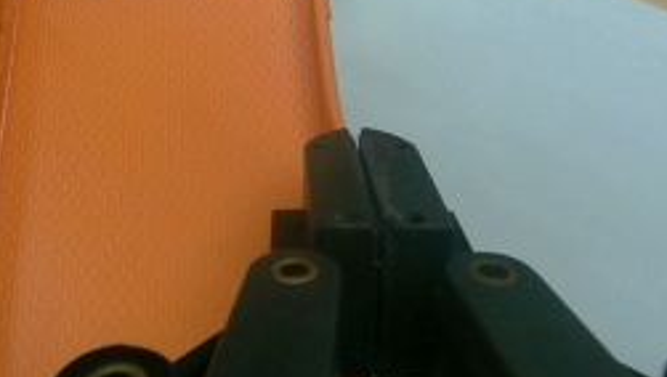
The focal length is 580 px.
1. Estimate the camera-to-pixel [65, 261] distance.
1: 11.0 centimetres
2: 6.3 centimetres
1
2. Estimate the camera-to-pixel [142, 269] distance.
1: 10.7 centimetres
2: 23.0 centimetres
1
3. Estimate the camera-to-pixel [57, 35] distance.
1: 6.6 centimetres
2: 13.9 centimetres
2
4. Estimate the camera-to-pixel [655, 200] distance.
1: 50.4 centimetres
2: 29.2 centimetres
2
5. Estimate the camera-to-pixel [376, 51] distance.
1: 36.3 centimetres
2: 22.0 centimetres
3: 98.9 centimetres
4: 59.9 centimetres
1
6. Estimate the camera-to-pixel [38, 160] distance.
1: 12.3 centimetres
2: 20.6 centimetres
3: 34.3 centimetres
1
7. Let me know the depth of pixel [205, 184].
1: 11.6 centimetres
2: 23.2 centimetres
1
